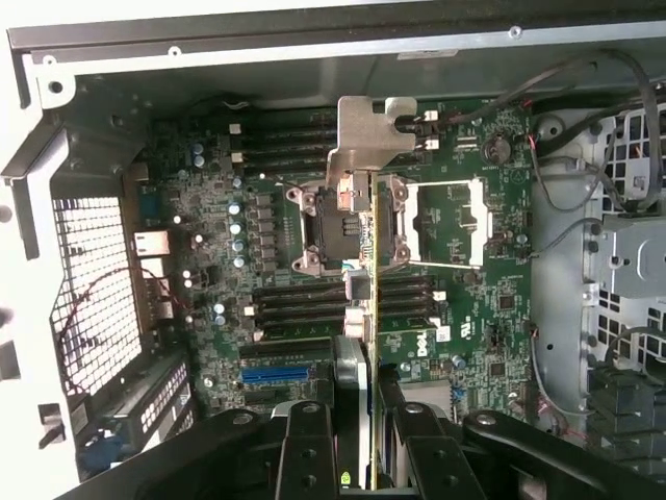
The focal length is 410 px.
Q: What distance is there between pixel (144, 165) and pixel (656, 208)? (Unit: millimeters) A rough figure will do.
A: 353 mm
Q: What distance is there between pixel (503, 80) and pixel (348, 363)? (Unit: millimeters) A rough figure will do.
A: 226 mm
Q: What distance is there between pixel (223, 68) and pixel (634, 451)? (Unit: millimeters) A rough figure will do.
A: 359 mm
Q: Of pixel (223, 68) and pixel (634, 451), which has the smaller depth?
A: pixel (223, 68)
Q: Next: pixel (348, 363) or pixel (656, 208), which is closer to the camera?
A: pixel (348, 363)
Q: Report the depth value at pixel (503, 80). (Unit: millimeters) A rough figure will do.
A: 269 mm
